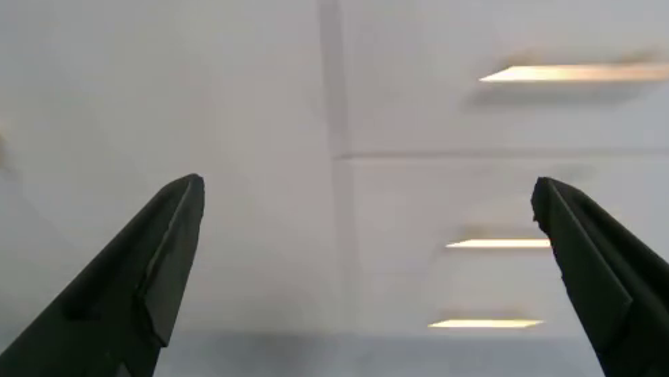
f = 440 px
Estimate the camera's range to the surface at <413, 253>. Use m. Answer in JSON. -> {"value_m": 0.579}
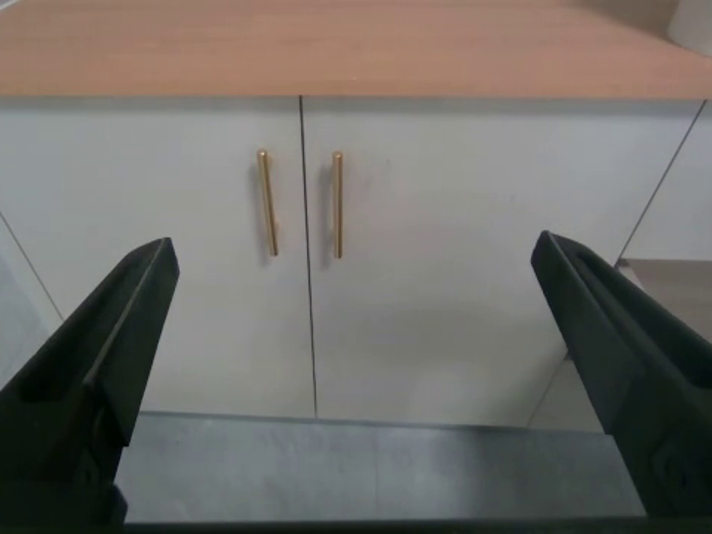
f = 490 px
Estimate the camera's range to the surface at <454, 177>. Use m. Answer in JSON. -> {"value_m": 0.542}
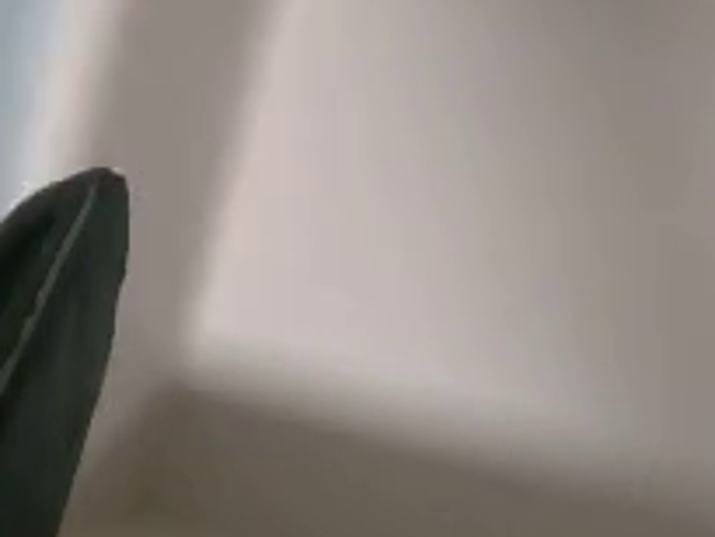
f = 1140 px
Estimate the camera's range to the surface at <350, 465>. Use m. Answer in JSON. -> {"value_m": 0.485}
